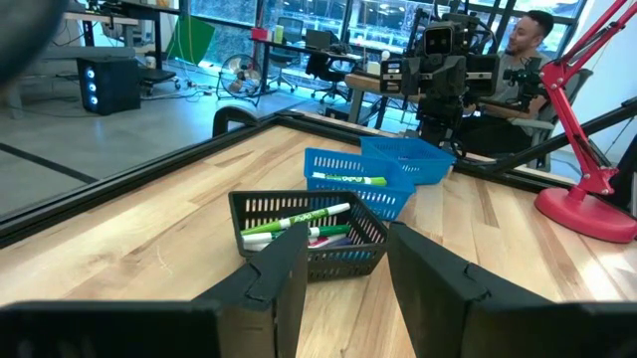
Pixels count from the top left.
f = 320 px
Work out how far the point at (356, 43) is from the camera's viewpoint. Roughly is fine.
Around 4.1 metres
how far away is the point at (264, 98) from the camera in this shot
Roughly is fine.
Around 4.5 metres
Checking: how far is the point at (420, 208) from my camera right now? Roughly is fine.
Around 0.5 metres
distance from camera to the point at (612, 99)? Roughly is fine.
Around 2.9 metres
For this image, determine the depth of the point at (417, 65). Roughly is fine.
Around 0.5 metres
